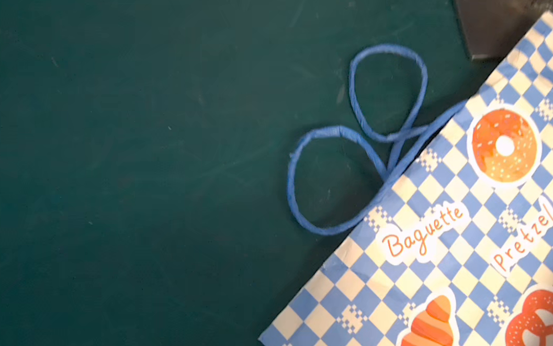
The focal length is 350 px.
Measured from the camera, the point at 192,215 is 20.6 centimetres away.
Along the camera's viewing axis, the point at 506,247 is 17.9 centimetres out.
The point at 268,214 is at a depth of 20.2 centimetres.
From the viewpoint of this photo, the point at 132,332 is 18.7 centimetres away.
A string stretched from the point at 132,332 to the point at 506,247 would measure 20.7 centimetres.
